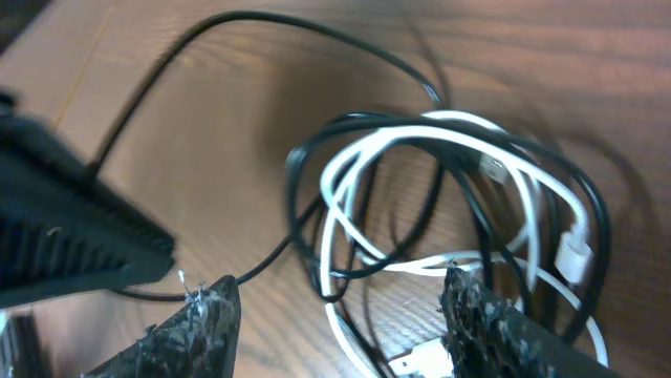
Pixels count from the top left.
whats closer to the camera point <147, 200> or point <102, 228>
Options: point <147, 200> | point <102, 228>
point <102, 228>
whats closer to the camera point <214, 234> or point <203, 294>
Options: point <203, 294> | point <214, 234>
point <203, 294>
whats closer to the camera point <113, 82> or point <334, 37>
Options: point <113, 82> | point <334, 37>
point <334, 37>
Find the depth of point <157, 210>.
Options: 0.336 meters | 0.071 meters | 0.728 meters | 0.155 meters
0.336 meters
what is distance between point <334, 37> and point <203, 294>
Options: 0.110 meters | 0.456 meters | 0.224 meters
0.224 meters
